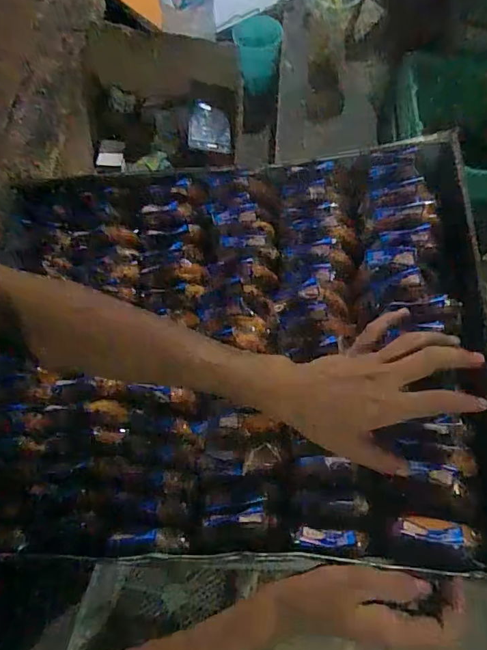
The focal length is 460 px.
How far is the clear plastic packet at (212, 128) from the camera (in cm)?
70.7
